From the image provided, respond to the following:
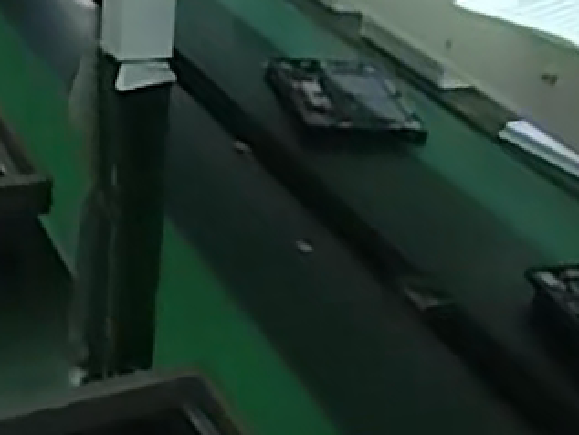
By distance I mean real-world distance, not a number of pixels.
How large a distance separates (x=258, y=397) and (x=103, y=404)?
25.6 cm

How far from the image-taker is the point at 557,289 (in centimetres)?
122.9

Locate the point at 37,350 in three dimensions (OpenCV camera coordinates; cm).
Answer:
(-22.1, 11.6, 105.1)

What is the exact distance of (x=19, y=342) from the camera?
1.06m

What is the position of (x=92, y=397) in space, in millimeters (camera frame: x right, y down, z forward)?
(-133, 121, 811)

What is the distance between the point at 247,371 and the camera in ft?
3.47

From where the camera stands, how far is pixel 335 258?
1.28 m

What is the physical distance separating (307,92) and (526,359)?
68.0 centimetres

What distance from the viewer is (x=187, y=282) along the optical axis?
1.12 metres

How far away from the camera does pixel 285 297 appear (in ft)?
4.30

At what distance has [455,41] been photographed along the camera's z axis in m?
0.55

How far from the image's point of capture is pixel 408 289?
1209 mm

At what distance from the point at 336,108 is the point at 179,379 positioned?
32.89 inches

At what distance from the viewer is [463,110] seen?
68.20 inches

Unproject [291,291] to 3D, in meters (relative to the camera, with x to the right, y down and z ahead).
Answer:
(0.002, 0.081, 1.310)

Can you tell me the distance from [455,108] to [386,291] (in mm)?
587
